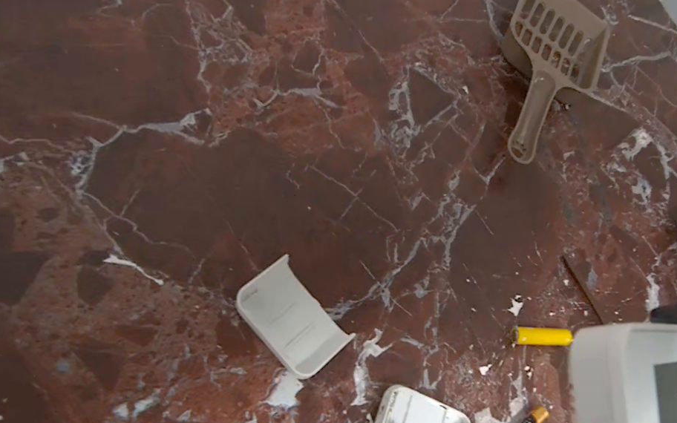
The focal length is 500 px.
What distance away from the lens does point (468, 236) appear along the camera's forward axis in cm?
32.8

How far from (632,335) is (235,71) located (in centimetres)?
28.8

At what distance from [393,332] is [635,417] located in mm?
198

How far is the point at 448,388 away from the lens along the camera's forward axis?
0.276 m

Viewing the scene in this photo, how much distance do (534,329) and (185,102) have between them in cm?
24.6

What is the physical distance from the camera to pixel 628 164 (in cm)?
41.2

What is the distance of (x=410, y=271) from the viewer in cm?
30.4

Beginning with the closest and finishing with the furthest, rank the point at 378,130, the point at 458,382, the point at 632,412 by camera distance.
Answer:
the point at 632,412 < the point at 458,382 < the point at 378,130

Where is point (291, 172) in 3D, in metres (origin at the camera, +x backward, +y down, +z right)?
(-0.314, -0.020, -0.025)

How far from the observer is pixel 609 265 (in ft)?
1.155

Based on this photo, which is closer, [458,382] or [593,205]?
[458,382]

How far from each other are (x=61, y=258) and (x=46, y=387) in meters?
0.056

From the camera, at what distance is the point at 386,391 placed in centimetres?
26.1

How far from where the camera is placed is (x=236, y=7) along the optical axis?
0.359 m

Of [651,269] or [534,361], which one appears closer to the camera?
[534,361]

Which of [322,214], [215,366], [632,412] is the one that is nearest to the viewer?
[632,412]

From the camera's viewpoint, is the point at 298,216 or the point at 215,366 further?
the point at 298,216

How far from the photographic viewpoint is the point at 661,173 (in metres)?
0.421

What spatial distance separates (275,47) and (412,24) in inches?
4.52

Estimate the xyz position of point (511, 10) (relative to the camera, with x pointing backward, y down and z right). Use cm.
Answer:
(-45.2, -16.7, 15.8)

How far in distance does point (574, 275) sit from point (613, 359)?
0.886 feet

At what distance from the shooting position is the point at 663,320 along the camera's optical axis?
12.7 cm

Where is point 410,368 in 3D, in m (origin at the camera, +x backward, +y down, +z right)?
(-0.276, 0.084, 0.042)
